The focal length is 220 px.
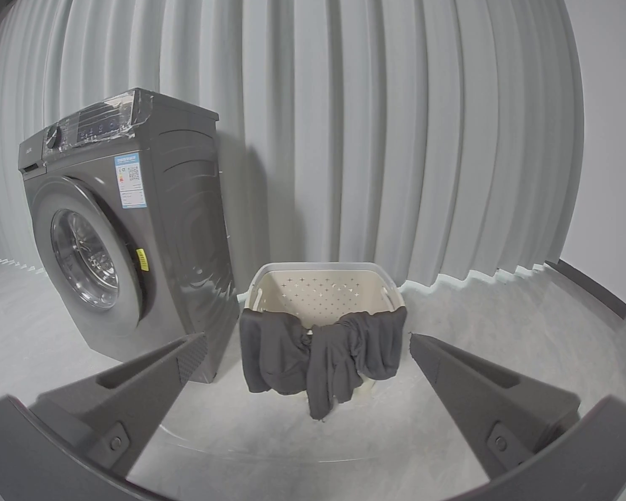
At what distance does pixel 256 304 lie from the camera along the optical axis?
0.57m

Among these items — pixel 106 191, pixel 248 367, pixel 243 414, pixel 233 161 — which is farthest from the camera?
pixel 233 161

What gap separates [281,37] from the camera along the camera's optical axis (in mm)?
620

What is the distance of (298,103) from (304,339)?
0.86 metres

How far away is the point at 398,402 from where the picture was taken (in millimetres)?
586

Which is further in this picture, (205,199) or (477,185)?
(477,185)

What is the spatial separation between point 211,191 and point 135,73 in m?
0.73

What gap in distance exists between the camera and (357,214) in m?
0.94

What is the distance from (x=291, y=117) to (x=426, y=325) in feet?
3.47

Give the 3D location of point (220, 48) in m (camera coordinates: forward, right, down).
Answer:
(0.595, -0.359, -0.782)

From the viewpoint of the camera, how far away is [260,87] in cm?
69.2

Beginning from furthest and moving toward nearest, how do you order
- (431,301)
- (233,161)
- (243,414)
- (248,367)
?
(431,301), (233,161), (243,414), (248,367)

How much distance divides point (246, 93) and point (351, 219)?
71.1cm

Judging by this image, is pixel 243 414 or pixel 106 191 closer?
pixel 106 191

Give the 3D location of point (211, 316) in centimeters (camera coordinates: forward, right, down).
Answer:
(64.8, -32.0, 21.5)

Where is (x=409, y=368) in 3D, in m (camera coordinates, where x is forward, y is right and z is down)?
(0.696, 0.339, 0.420)

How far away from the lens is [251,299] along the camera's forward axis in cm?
53.3

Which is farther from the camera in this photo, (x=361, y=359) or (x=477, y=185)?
(x=477, y=185)

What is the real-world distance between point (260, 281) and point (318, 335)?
0.830 ft

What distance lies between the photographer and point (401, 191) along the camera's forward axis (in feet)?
2.97

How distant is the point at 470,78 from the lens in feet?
2.34

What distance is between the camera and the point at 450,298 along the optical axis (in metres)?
1.03

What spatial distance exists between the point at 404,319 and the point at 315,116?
765 mm
